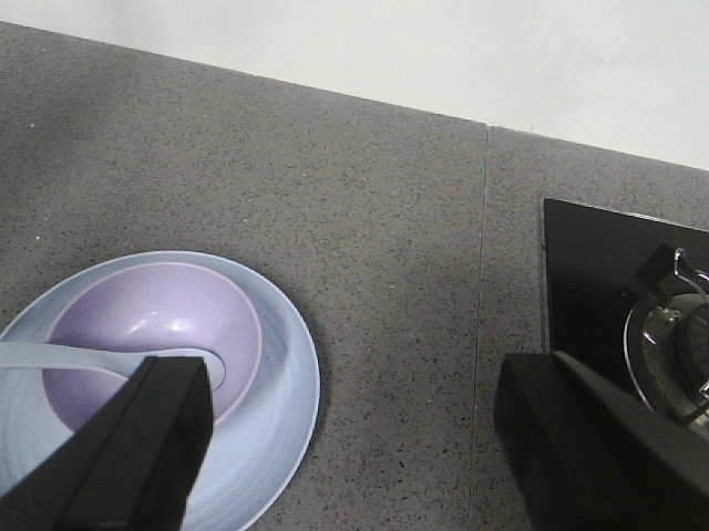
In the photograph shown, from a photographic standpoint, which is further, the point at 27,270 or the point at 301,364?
the point at 27,270

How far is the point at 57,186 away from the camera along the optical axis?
501 mm

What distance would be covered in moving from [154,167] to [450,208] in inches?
11.40

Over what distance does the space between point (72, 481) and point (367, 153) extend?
52.4 cm

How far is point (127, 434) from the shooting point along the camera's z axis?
0.272 feet

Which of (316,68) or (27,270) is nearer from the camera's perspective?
(27,270)

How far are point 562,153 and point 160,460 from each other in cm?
61.0

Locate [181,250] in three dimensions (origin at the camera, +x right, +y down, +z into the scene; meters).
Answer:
(-0.147, 0.002, 0.471)

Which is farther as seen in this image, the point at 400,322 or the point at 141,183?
the point at 141,183

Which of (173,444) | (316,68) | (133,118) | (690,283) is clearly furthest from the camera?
(316,68)

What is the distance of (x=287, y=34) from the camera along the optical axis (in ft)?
1.945

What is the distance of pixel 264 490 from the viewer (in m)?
0.339

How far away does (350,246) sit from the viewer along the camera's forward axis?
49.6 cm

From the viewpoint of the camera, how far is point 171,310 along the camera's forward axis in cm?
40.2

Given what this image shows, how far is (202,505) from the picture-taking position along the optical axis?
34.3 centimetres

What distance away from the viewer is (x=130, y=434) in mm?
83

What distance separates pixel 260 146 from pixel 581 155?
353 mm

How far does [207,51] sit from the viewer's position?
62.8 cm

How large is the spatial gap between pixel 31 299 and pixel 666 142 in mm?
639

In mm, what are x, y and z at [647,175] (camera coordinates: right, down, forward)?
(324, -81, 607)

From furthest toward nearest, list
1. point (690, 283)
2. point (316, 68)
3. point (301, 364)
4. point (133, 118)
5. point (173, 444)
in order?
point (316, 68), point (133, 118), point (690, 283), point (301, 364), point (173, 444)

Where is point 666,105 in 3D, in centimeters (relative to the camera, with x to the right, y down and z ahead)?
(32.6, -14.9, 57.4)

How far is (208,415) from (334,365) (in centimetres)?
31.8
